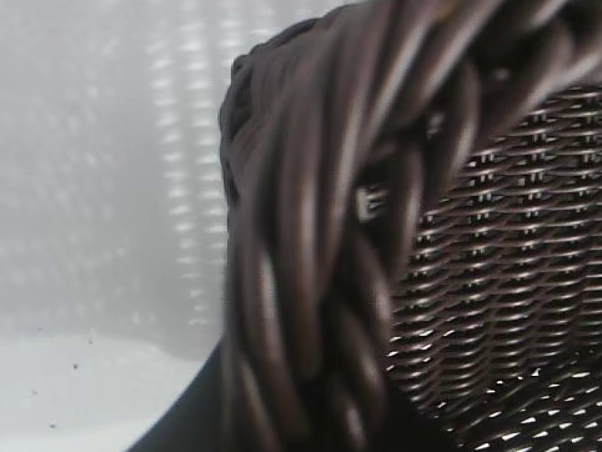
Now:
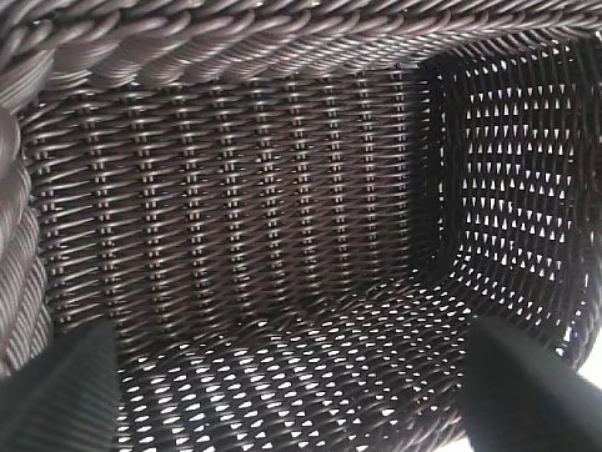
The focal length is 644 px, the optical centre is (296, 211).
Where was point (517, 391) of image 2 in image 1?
on the gripper
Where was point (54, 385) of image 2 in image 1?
on the gripper
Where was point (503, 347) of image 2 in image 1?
on the gripper
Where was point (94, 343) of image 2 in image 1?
on the gripper
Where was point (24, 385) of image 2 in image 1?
on the gripper
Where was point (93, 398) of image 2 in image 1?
on the gripper
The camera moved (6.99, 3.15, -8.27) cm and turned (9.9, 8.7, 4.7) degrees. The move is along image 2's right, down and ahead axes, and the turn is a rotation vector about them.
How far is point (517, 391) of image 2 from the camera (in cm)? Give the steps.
In image 1: it moves with the camera, so can't triangulate
Depth by eye ≈ 10.4 cm
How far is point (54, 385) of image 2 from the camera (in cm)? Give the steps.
In image 1: it moves with the camera, so can't triangulate
Depth by eye ≈ 9.0 cm
